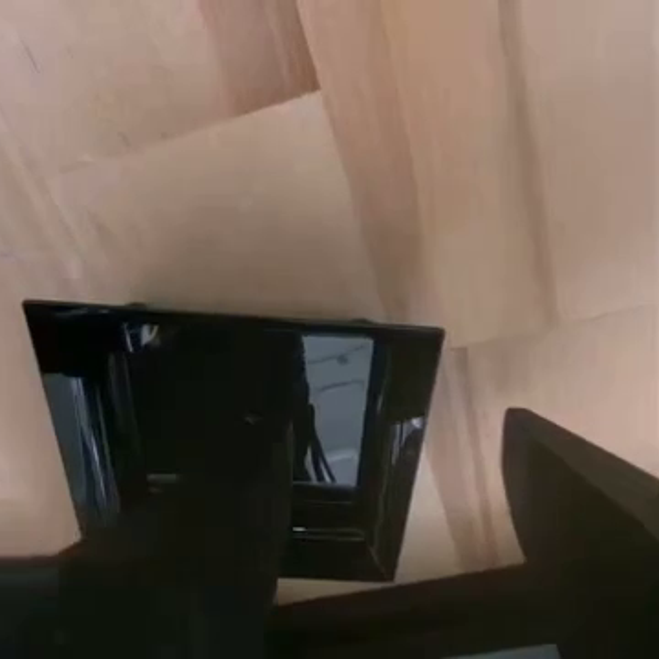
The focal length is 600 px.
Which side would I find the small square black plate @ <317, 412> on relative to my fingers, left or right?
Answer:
left
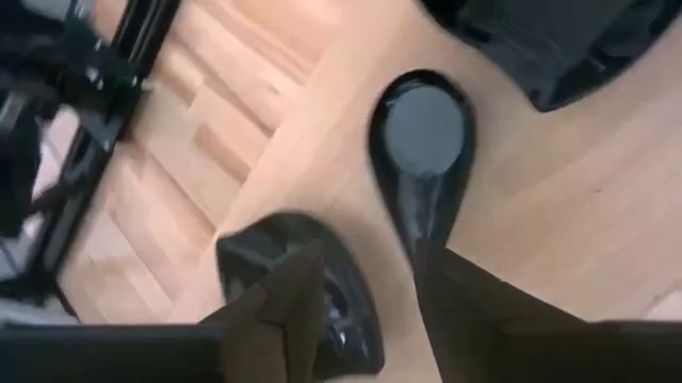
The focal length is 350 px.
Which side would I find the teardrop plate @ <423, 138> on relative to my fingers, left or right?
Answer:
right
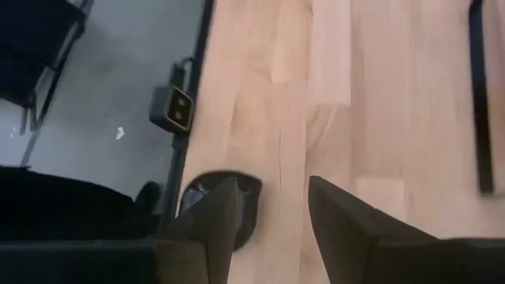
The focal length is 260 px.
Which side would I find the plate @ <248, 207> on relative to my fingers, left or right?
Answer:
left
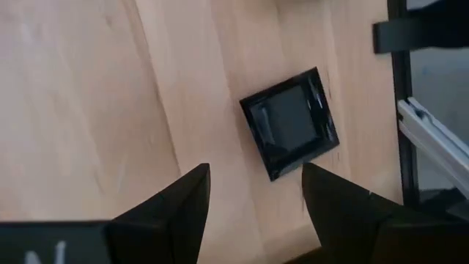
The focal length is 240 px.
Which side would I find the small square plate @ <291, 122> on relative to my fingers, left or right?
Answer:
right
